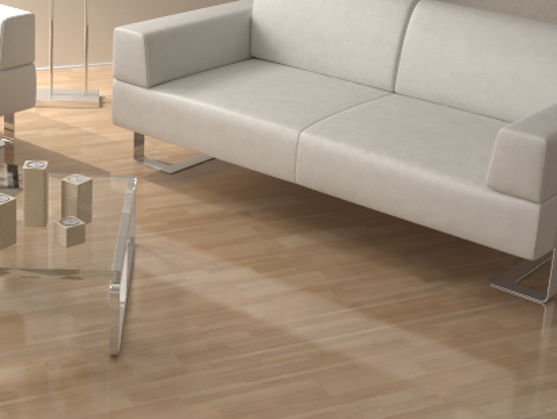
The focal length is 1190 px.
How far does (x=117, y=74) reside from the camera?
4468 mm

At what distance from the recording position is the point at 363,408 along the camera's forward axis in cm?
315

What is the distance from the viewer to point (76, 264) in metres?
3.25

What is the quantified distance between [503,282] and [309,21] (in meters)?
1.36

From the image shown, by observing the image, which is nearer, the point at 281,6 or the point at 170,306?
the point at 170,306

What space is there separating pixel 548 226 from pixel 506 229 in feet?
0.41

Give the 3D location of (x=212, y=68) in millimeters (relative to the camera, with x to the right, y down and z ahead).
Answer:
(-261, -558, 4679)

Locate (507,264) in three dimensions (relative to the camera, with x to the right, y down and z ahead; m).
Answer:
(0.77, 0.18, 4.06)

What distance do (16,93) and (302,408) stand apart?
2063 mm

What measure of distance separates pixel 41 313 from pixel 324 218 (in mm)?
1221

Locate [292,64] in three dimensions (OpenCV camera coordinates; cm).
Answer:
(6, -58, 471)

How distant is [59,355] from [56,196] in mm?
604

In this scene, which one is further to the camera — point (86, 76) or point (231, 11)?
point (86, 76)

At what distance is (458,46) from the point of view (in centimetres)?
429

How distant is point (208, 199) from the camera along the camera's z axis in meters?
4.43

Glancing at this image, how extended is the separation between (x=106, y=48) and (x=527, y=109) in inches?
102

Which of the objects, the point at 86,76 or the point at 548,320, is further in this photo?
the point at 86,76

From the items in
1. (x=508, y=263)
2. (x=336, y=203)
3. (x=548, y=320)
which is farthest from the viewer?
(x=336, y=203)

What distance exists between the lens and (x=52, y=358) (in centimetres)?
327

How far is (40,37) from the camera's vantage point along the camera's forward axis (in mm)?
5816

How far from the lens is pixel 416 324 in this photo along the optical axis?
142 inches

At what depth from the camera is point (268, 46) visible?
477cm

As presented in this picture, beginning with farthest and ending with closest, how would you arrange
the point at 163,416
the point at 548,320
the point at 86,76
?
the point at 86,76
the point at 548,320
the point at 163,416
